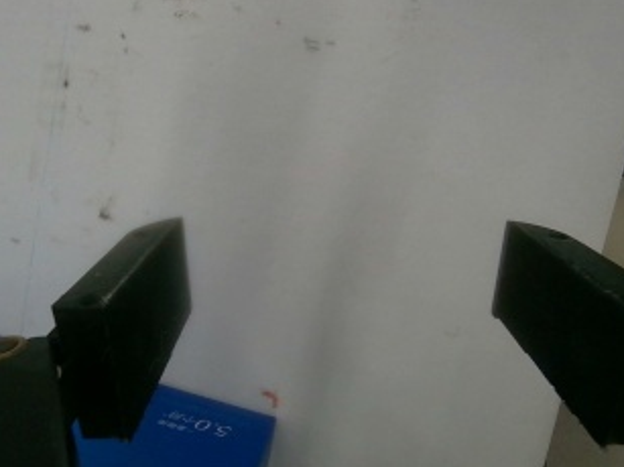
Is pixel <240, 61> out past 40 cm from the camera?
no
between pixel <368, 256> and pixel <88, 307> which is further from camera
pixel <368, 256>
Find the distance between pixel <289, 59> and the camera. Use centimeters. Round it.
23 cm
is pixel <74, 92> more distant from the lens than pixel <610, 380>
yes
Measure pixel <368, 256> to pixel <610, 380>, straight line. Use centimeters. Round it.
16 cm
